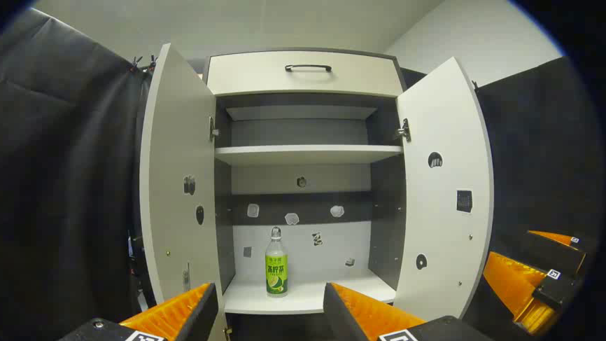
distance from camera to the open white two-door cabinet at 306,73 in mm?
509 mm
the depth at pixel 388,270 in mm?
579 mm
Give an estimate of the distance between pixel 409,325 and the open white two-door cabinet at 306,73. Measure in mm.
563 mm
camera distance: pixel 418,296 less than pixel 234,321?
yep
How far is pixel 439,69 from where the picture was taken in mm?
335 mm
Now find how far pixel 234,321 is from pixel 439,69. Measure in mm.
911 mm
